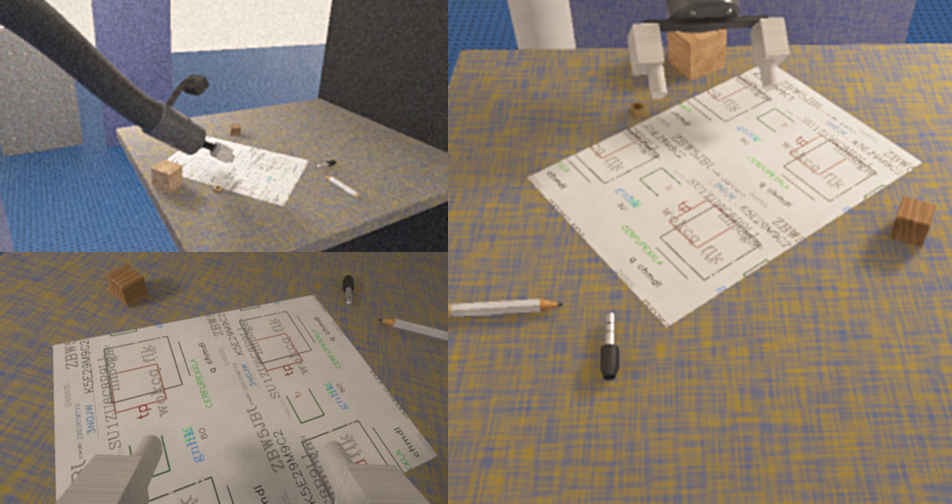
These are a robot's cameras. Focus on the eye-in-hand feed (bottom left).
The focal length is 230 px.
The axial distance from the jaws to the sheet of paper located at (230, 405) is 6.6 cm.
Depth aside, aligning with the pencil located at (417, 329) needs a move of 21.0 cm right and 4.5 cm up.
Lining up the fingers on the block located at (127, 285) means moving them 11.2 cm left and 9.3 cm up.
Measured in the wrist cam image, the plug located at (348, 288)'s vertical distance from the end effector's aim line is 8.9 cm up.
The side-to-side move that centers the gripper on the plug located at (348, 288) is 14.1 cm right.
The side offset from the fingertips to the sheet of paper located at (230, 405) works out to 0.7 cm left.
